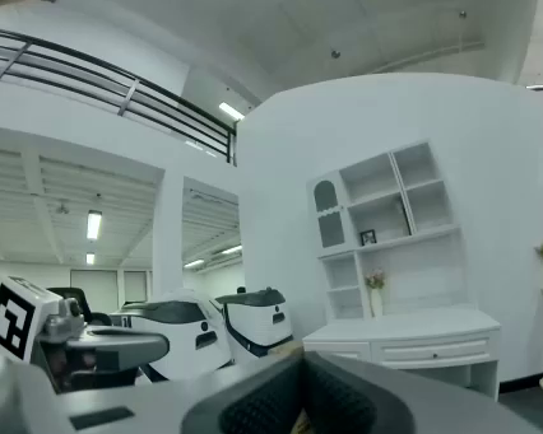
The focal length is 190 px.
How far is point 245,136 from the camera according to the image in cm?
284.3

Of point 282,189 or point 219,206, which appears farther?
point 219,206

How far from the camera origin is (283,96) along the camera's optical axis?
8.363 feet

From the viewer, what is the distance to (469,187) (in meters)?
0.972

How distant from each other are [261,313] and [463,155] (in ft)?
6.371

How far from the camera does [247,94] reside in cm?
389.8

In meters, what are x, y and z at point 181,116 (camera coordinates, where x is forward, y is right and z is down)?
(2.666, -1.300, -1.472)

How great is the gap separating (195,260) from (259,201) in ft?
15.056

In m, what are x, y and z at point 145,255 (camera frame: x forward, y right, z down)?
(4.819, -3.434, 0.895)

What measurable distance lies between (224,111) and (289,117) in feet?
10.998

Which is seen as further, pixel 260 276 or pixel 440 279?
pixel 260 276

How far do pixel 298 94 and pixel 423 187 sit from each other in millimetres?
2000

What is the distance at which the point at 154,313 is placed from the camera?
2.657 feet

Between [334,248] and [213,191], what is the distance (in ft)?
5.601

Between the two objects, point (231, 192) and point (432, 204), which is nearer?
point (432, 204)

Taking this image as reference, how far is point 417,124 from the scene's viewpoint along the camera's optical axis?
52.50 inches

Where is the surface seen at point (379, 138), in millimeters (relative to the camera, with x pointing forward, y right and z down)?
(1532, 915, -738)

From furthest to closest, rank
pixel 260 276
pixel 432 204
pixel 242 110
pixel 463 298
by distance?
pixel 242 110 > pixel 260 276 > pixel 432 204 > pixel 463 298

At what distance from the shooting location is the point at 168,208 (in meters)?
1.834

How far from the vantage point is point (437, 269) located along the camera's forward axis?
1002mm

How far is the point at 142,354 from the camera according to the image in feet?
0.415

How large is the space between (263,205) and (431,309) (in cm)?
189.9

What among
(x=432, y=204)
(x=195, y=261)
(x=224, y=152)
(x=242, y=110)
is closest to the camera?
(x=432, y=204)
